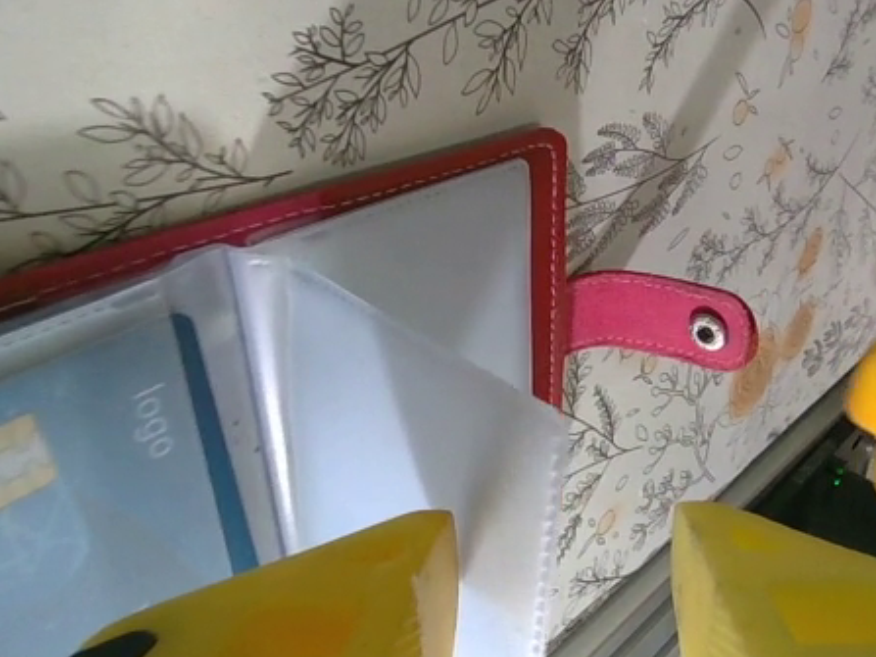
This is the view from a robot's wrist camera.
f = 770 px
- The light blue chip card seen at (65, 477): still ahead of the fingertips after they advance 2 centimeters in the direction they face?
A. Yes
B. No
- B
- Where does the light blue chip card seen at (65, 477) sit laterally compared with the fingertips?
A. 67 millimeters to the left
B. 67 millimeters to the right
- A
